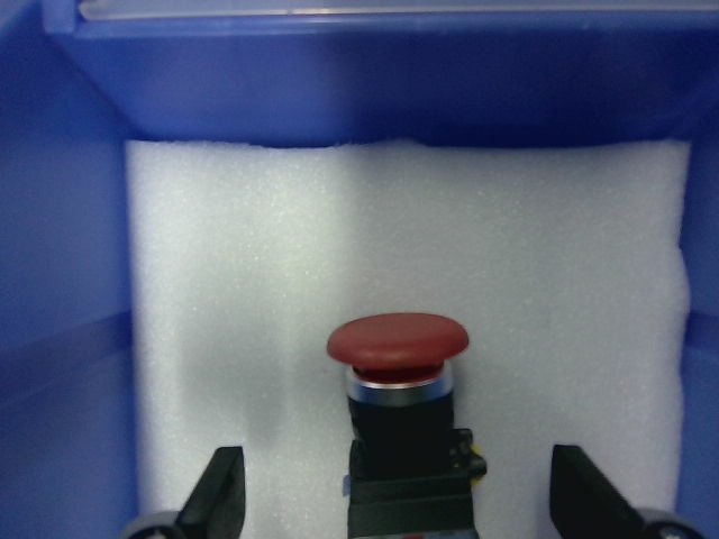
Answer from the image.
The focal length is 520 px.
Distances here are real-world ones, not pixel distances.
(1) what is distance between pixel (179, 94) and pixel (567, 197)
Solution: 11.8 cm
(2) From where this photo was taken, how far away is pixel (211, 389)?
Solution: 16.7 cm
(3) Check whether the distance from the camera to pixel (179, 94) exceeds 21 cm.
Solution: Nope
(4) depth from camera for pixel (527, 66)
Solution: 13.3 cm
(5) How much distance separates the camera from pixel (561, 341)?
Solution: 16.4 cm
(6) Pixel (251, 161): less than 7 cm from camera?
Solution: Nope
